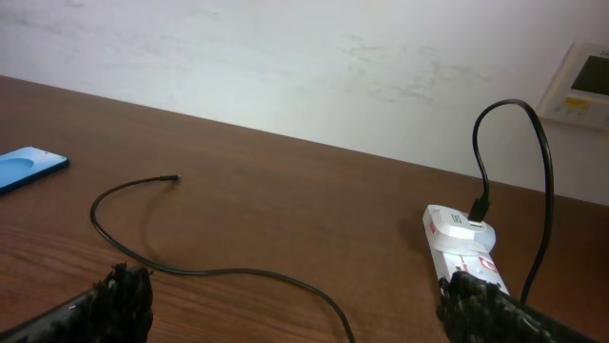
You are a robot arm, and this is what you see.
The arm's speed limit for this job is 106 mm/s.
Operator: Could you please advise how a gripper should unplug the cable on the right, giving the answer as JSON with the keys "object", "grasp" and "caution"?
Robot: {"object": "plugged-in cable", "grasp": "hold the rigid plug housing and pull it straight out", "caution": "steady the device and avoid tugging on the flexible cord"}
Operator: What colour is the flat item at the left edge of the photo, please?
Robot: The flat item at the left edge is blue.
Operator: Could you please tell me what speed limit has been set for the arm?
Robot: The arm's speed limit is 106 mm/s.
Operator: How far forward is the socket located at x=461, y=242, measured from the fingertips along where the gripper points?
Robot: About 205 mm
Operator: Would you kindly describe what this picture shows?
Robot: A brown surface holds a loose black cable, a blue flat item at the left, and a small white device with a black cable plugged into it, while part of another pale device with a dark panel shows at the upper right.
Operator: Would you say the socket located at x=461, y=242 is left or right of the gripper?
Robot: Right
